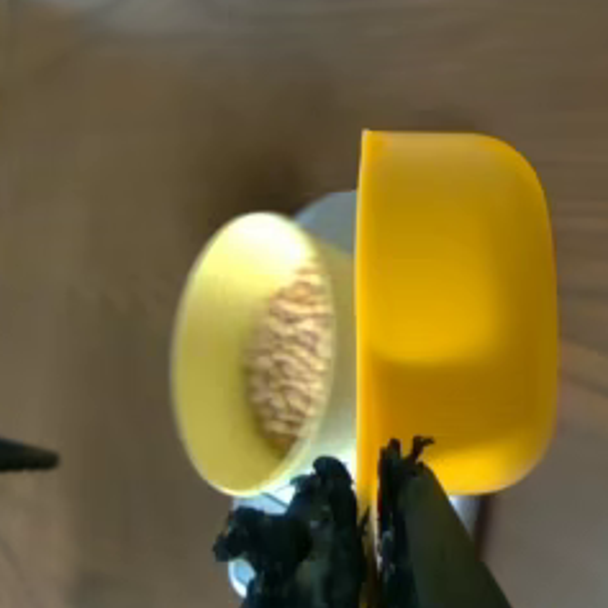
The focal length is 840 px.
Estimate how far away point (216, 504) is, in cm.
49.5
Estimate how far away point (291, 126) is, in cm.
50.6
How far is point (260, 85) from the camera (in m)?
0.541
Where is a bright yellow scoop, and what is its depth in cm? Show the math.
Location: (457, 268)
Opposite edges: (358, 315), (555, 313)
Size in the image = √((555 − 358)² + (315 − 313)²) = 197 px
Actual size ≈ 2.9 cm
Depth = focal length × actual size / size in the image = 840 × 2.9 / 197 = 12.4 cm
